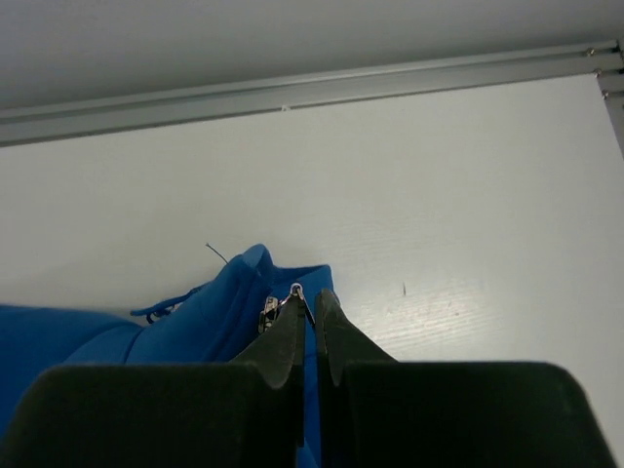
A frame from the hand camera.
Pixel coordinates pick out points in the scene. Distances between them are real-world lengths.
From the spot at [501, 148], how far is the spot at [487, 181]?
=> ~44 mm
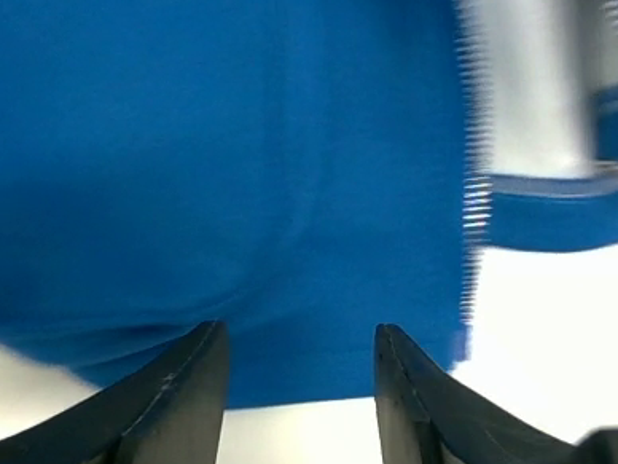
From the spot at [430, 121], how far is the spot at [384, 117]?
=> ~14 mm
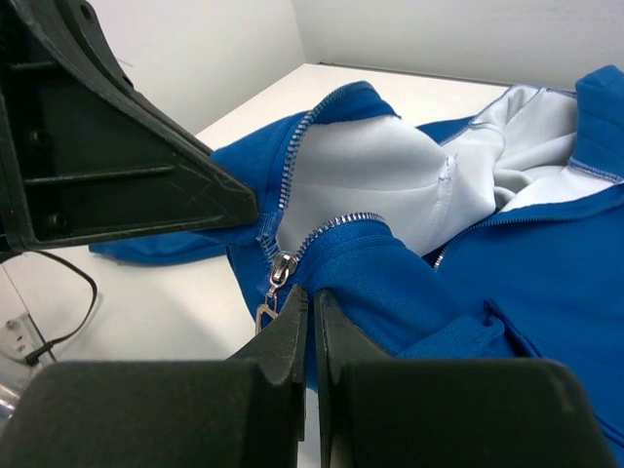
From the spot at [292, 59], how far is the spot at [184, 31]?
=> ~262 mm
